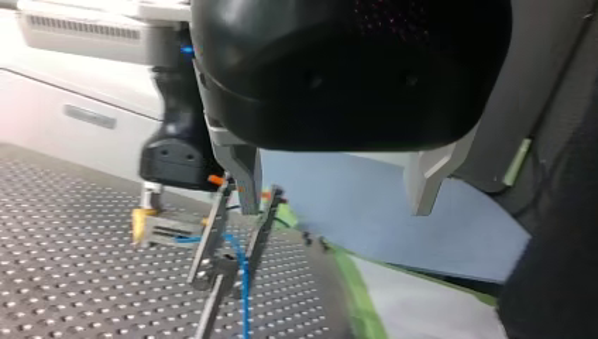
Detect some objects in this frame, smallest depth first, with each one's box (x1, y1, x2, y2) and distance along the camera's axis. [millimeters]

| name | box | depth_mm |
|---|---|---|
| green tape | [333, 247, 388, 339] | 483 |
| green tape | [275, 203, 299, 229] | 758 |
| light blue sheet | [262, 151, 529, 281] | 932 |
| white cabinet | [0, 69, 159, 181] | 1045 |
| green tape | [502, 138, 532, 186] | 1104 |

